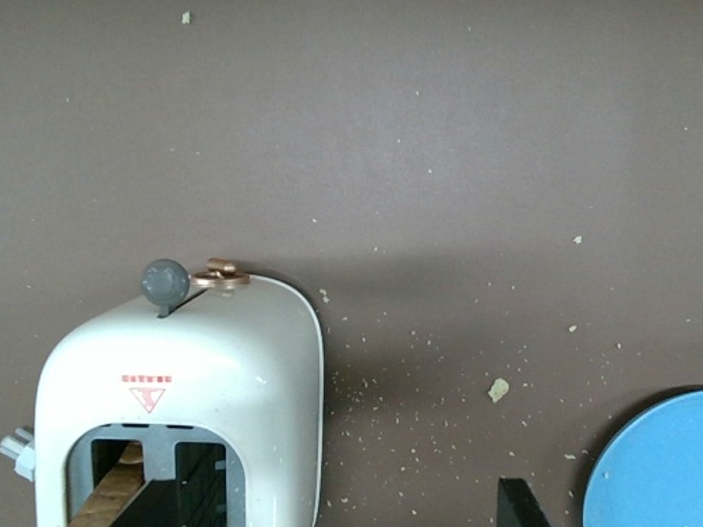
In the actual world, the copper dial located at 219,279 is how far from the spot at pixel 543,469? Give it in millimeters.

Roughly 298 mm.

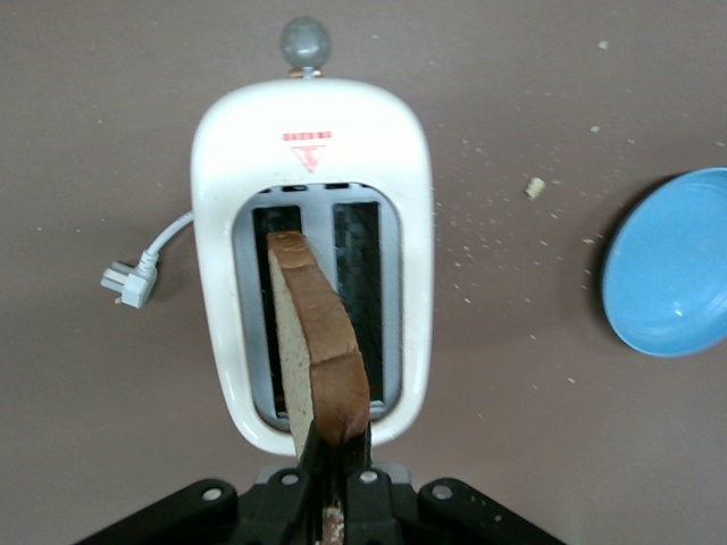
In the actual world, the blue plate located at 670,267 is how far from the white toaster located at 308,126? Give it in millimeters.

Roughly 430 mm.

